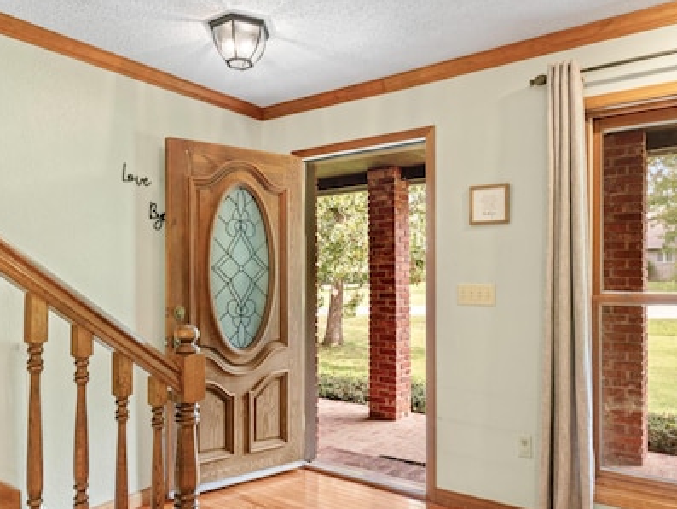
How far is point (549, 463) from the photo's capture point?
2.67m

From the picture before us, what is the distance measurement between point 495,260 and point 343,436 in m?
2.45

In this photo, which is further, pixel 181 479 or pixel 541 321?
pixel 541 321

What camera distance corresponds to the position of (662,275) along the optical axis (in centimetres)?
271

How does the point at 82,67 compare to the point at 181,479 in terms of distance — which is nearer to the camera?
the point at 181,479

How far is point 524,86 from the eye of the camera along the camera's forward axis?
9.65 ft

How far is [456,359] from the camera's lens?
3.12 metres

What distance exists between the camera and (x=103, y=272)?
2905mm

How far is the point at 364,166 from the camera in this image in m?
5.30

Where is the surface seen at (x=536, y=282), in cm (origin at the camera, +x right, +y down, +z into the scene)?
(104, 15, 287)

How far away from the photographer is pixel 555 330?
269 cm

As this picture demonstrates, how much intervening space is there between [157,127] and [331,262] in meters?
4.42

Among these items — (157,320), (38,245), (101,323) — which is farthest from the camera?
(157,320)

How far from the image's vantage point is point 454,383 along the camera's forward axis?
10.2 feet

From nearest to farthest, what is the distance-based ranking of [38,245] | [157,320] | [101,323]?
[101,323] < [38,245] < [157,320]

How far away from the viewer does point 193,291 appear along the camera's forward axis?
3206 mm

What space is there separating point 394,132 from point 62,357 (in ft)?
7.48

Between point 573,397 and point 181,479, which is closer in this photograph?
point 181,479

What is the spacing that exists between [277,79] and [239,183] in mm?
684

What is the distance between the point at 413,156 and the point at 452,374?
2.34 metres

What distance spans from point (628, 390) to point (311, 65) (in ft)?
8.05

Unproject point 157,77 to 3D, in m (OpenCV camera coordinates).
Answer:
(-1.08, -1.04, 3.21)

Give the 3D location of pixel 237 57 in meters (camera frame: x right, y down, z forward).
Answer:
(-0.48, -0.94, 2.60)
